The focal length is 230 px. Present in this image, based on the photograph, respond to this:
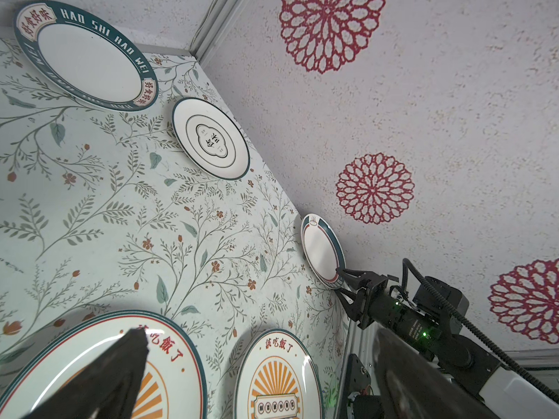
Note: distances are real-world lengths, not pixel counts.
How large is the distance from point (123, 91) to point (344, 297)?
57.8cm

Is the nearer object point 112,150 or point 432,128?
point 112,150

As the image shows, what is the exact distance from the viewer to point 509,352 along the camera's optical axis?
63.2 centimetres

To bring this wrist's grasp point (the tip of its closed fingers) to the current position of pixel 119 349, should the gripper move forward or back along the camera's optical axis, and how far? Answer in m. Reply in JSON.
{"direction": "back", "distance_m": 0.018}

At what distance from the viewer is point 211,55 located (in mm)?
601

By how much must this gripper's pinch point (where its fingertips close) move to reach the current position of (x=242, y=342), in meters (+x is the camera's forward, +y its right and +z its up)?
(0.250, -0.046, -0.134)

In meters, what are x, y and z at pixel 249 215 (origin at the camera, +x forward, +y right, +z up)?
(0.469, -0.063, -0.011)

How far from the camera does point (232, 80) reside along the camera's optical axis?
61.5cm

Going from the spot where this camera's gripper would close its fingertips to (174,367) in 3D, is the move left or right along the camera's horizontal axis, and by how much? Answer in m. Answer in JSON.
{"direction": "left", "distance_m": 0.110}

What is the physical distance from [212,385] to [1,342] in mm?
213

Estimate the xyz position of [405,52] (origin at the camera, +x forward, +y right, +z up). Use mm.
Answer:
(477, 242, 286)

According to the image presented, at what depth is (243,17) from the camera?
21.54 inches

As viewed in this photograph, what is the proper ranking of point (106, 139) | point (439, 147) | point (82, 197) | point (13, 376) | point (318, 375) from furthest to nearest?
point (439, 147) → point (318, 375) → point (106, 139) → point (82, 197) → point (13, 376)

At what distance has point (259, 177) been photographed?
546mm

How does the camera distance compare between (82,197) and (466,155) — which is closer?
(82,197)

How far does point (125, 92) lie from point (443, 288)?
2.045 feet

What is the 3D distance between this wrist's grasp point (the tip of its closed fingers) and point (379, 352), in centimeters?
4.8

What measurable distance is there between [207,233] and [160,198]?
88 millimetres

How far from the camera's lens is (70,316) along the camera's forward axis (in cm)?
21.2

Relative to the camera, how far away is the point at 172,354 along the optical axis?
0.850 ft

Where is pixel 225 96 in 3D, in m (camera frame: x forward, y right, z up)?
(0.640, -0.154, 0.295)

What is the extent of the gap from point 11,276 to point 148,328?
0.13 meters

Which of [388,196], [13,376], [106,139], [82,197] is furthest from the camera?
[388,196]

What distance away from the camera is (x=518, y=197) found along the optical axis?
0.51m

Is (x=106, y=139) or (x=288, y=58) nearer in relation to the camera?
(x=106, y=139)

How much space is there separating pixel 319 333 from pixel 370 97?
0.48m

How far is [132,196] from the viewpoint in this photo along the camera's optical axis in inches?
12.09
